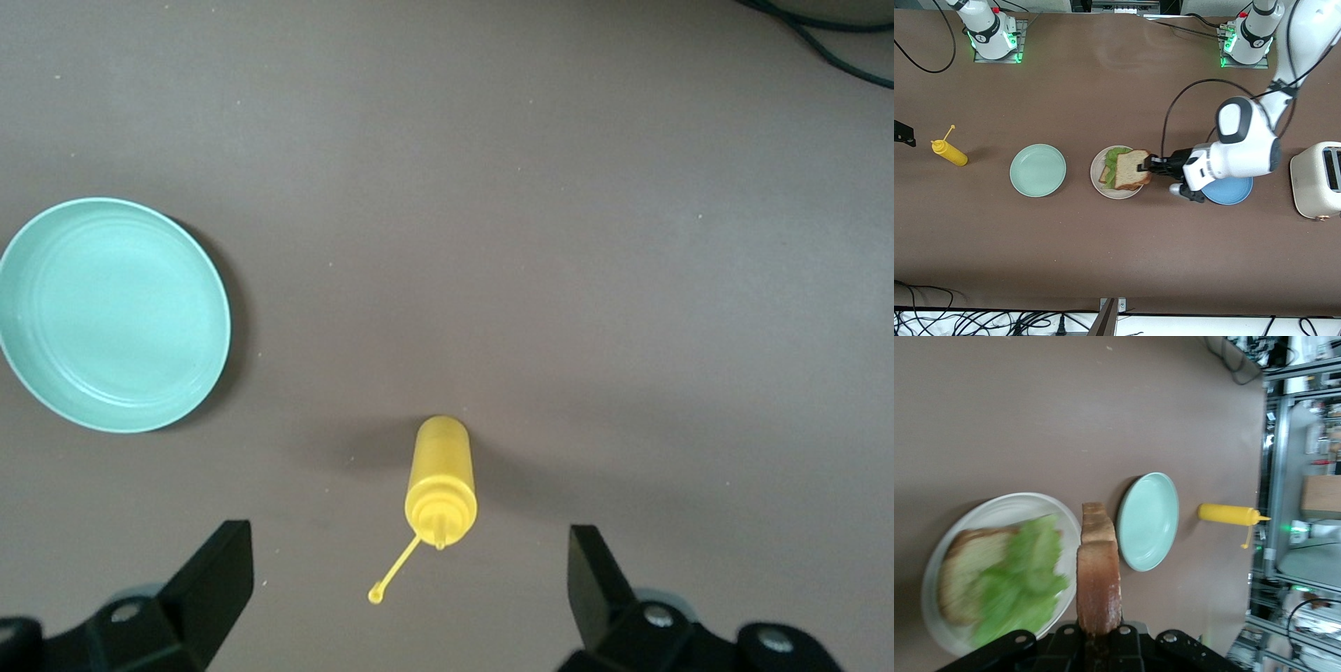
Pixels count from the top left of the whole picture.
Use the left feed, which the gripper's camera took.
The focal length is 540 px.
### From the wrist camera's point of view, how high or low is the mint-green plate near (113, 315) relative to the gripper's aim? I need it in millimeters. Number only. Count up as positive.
43

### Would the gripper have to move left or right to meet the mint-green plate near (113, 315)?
left

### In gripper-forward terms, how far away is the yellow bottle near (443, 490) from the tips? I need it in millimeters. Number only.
184

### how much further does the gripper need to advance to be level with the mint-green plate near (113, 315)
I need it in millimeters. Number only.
317

